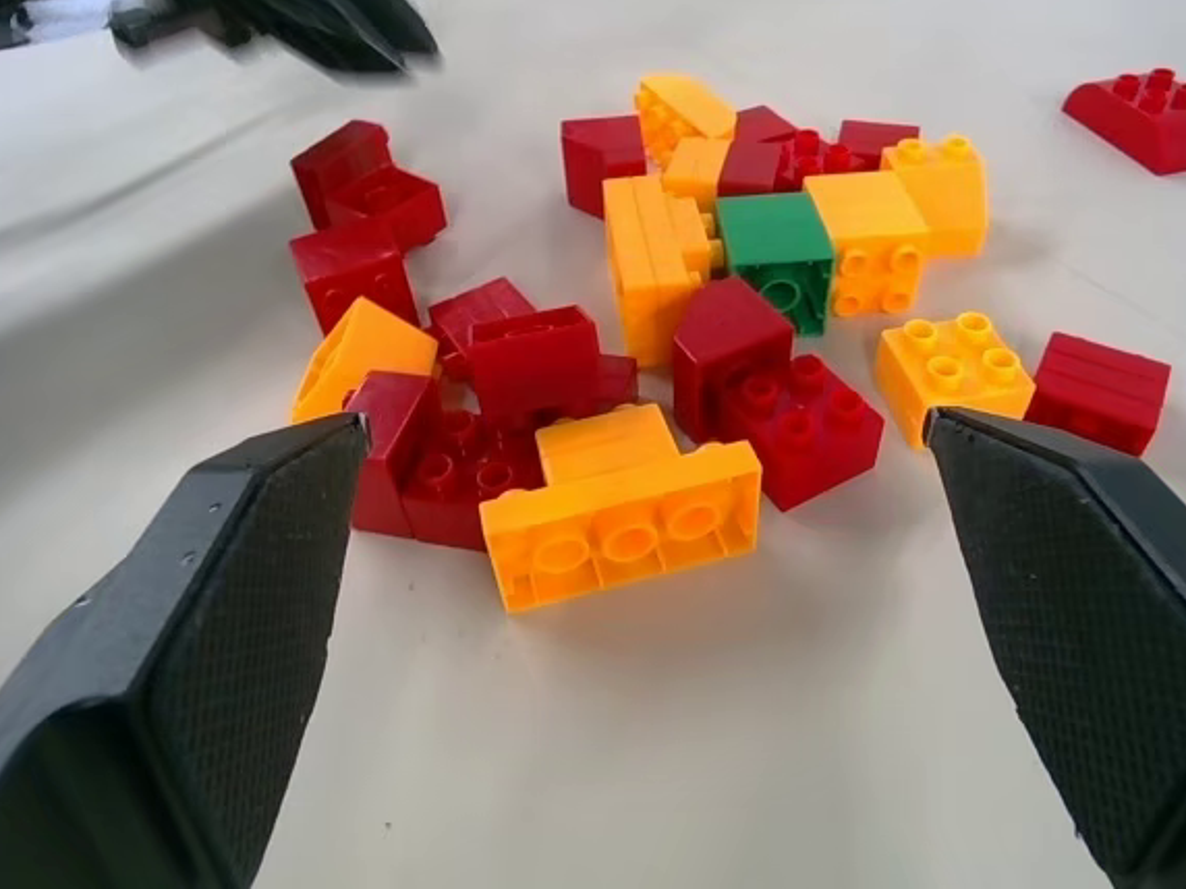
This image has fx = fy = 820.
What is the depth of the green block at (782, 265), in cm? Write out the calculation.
Physical size ≈ 3.0 cm
Endpoints: (728, 270), (831, 262)
Apparent size = √((831 - 728)² + (270 - 262)²) = 103 px
Depth = focal length · physical size / apparent size = 820 · 3.0 / 103 = 23.9 cm
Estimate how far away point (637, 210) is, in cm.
25.9
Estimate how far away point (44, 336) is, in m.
0.287
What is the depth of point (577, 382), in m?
0.194
